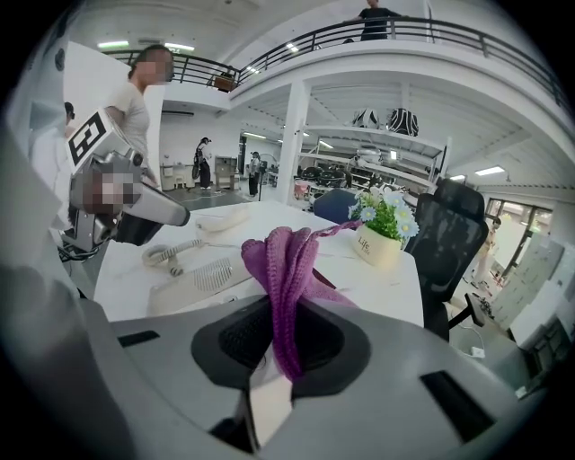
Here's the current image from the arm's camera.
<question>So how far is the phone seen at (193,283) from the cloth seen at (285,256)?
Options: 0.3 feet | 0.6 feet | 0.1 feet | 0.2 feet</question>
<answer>0.6 feet</answer>
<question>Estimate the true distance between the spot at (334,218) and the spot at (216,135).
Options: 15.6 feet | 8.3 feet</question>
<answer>15.6 feet</answer>
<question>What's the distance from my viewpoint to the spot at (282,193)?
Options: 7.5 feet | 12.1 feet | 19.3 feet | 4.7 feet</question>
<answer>7.5 feet</answer>
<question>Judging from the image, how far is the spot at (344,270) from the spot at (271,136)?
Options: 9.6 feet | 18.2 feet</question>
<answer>18.2 feet</answer>
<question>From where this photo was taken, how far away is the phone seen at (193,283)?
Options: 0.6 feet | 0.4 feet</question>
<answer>0.6 feet</answer>
